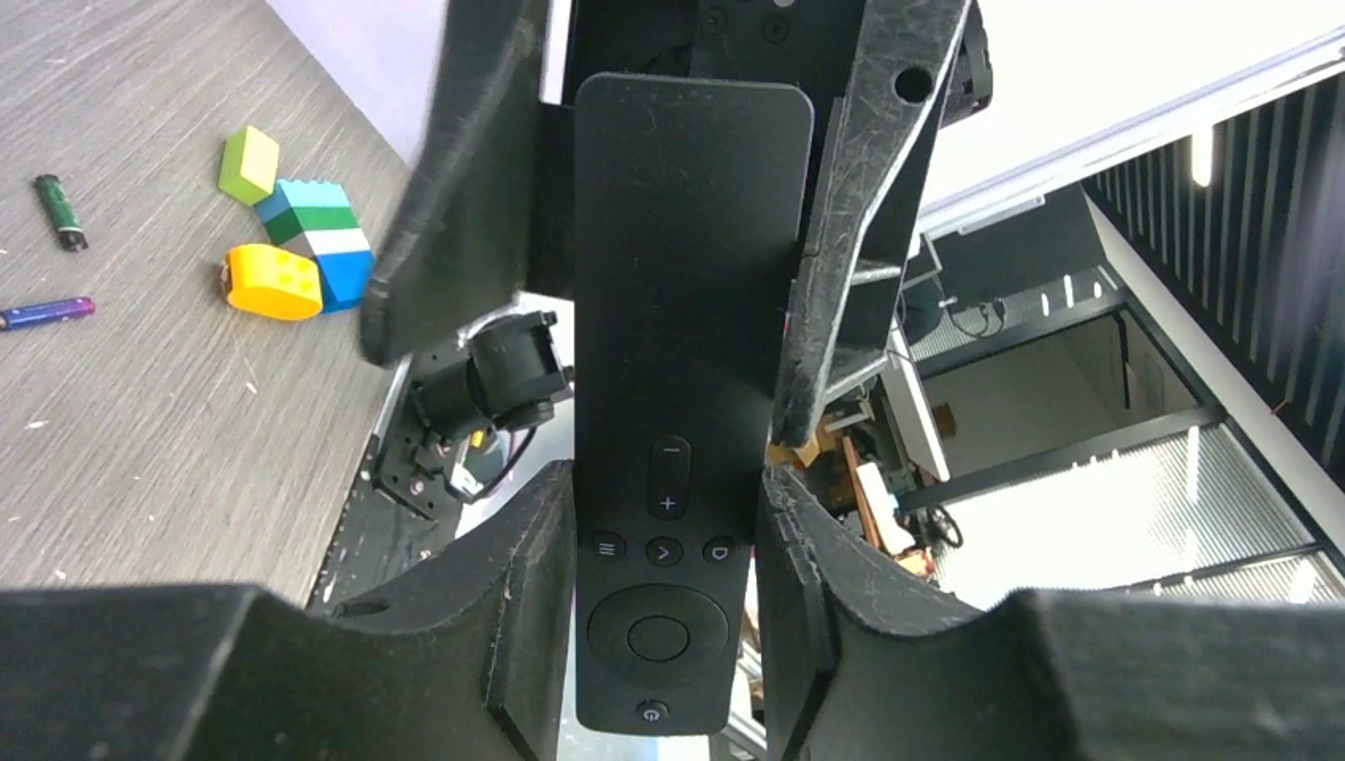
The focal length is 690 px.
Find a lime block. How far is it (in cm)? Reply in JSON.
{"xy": [248, 164], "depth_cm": 49.3}
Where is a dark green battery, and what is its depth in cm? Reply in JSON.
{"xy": [62, 210], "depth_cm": 38.1}
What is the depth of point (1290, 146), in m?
2.828
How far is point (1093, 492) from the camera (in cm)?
402.1
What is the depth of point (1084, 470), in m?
4.126
